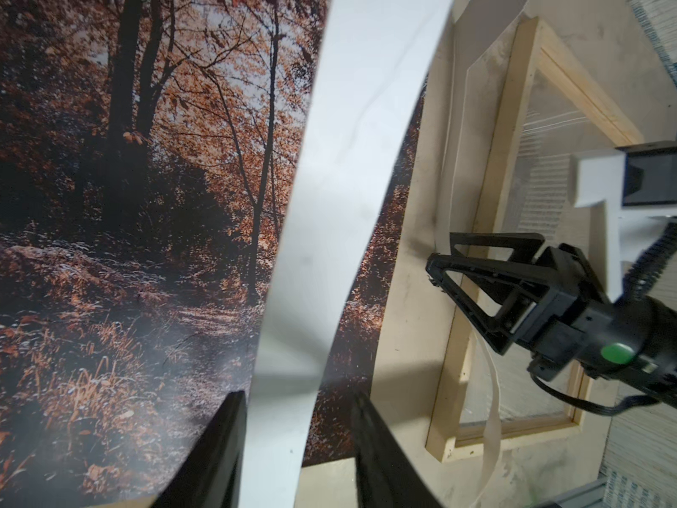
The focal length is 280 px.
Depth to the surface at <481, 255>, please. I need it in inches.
12.3 in
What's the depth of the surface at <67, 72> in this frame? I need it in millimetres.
123 mm
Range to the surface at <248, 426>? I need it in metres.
0.085 m
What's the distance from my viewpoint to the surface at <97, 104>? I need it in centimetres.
13.2 cm
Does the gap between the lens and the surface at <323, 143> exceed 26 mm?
yes
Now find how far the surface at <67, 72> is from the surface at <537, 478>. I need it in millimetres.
691 mm
